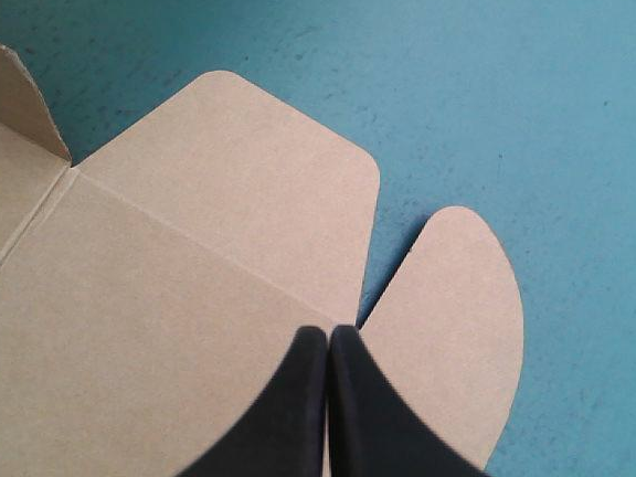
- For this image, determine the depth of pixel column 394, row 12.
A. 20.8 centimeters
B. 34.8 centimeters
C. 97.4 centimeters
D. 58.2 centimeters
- B
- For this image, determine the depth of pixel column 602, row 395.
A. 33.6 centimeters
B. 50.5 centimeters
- A
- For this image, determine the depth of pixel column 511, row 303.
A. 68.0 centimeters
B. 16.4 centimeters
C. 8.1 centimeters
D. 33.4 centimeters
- D
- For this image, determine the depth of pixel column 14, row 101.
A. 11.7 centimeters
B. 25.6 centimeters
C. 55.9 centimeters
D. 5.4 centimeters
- B
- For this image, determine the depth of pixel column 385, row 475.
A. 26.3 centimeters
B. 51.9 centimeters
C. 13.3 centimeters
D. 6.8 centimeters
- D
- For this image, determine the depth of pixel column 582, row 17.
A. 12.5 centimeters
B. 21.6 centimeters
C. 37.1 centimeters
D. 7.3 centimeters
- C
